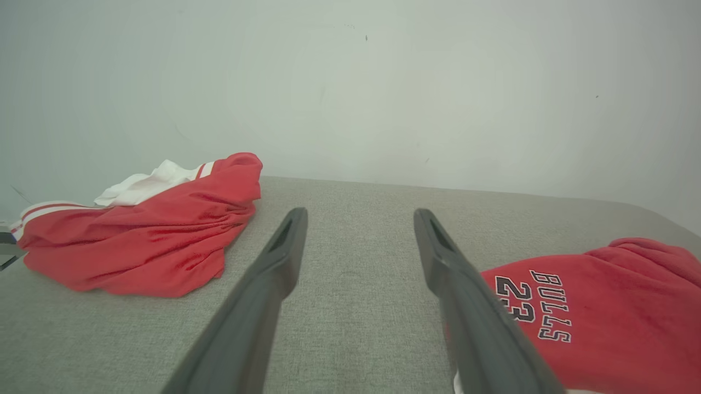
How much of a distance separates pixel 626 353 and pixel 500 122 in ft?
1.822

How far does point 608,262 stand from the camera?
9.30 inches

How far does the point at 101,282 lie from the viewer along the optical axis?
223mm

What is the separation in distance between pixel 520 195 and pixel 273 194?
0.460 metres

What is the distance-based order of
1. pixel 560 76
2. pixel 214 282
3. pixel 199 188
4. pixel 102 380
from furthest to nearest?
pixel 560 76 → pixel 199 188 → pixel 214 282 → pixel 102 380

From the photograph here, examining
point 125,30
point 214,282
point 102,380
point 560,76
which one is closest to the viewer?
point 102,380

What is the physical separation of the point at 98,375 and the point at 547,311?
13.96 inches

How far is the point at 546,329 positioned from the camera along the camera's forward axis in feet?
0.702

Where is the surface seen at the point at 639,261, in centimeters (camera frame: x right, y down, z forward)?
(26.7, 5.0, 23.3)

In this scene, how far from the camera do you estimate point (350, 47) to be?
542mm

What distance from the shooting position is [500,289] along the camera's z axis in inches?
9.35

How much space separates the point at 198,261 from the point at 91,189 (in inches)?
26.11

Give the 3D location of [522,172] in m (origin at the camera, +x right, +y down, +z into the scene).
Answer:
(0.449, -0.095, 0.690)

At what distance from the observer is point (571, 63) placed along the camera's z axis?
0.576 metres

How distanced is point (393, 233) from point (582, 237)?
0.292 metres

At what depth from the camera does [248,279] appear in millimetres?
76

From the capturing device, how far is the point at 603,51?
0.565 m

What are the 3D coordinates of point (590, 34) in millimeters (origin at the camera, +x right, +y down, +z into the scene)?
(524, -382, 549)

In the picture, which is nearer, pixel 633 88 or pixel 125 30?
pixel 125 30

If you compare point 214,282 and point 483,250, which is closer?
point 214,282

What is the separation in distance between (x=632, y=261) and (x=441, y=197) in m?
0.254

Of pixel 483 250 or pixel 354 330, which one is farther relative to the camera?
pixel 483 250

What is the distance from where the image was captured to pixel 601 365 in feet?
0.616
